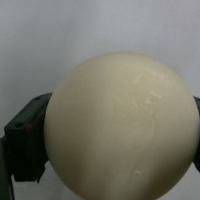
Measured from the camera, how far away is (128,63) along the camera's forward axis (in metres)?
0.071

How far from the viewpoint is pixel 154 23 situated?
11.4cm

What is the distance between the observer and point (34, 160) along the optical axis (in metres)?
0.072

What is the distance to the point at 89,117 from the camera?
0.069 m

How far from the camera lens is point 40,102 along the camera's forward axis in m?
0.086

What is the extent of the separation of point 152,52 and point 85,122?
72mm

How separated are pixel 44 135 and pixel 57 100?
17mm

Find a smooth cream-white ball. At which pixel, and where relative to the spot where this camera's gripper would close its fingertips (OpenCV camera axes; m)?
(121, 128), offset (-0.001, 0.003, -0.045)

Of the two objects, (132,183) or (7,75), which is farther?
(7,75)

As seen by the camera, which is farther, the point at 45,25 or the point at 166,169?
the point at 45,25

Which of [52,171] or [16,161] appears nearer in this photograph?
[16,161]

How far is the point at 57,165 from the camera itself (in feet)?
0.249

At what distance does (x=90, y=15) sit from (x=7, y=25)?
0.174 ft

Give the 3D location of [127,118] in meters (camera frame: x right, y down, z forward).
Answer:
(0.010, 0.007, 0.068)

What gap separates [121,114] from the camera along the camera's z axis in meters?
0.068

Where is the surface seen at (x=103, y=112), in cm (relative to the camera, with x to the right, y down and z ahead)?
(0.1, 0.5, 6.8)

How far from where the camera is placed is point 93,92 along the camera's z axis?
0.226 ft

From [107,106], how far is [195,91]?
7.8 centimetres
